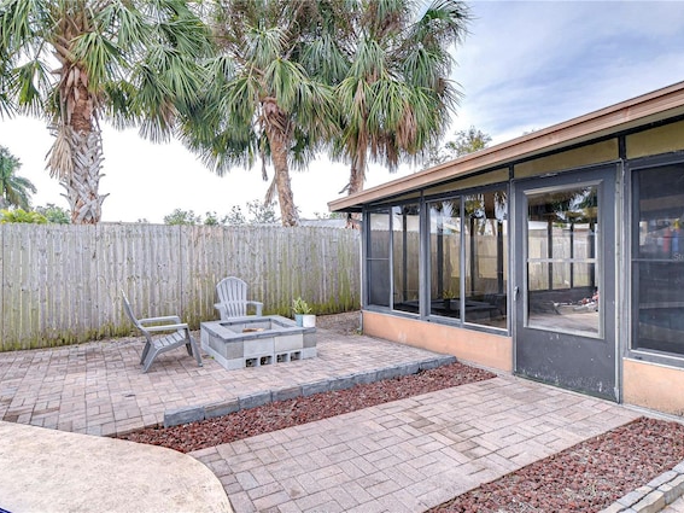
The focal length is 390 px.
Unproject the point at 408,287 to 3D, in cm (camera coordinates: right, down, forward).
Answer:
(95, 45, 570)

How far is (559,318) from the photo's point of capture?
3.80 m

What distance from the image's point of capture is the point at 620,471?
2328 millimetres

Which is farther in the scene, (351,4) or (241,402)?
(351,4)

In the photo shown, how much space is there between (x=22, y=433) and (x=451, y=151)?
432 inches

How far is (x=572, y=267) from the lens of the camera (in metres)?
3.79

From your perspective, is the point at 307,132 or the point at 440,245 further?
the point at 307,132

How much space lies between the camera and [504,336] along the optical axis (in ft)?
14.0

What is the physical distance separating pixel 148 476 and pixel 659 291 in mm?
3845

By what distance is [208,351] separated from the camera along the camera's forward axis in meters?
5.05

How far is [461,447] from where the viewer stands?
2.62m

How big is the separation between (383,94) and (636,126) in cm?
537

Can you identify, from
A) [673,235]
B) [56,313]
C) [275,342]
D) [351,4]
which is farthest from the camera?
[351,4]

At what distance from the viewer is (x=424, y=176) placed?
4700 mm

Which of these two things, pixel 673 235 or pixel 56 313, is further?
pixel 56 313

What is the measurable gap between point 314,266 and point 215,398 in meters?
4.71

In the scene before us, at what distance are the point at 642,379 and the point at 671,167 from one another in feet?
5.50

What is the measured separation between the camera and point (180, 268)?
651 cm

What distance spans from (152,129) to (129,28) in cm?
182

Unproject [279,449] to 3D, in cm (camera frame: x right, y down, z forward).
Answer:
(-42, 128, 258)

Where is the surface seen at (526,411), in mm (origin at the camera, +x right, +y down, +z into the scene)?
(1508, 1264, 3255)

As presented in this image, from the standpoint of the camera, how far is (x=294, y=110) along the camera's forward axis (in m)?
8.05

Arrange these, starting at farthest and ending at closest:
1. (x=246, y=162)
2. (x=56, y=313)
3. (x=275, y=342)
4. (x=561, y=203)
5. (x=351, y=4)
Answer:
(x=246, y=162)
(x=351, y=4)
(x=56, y=313)
(x=275, y=342)
(x=561, y=203)
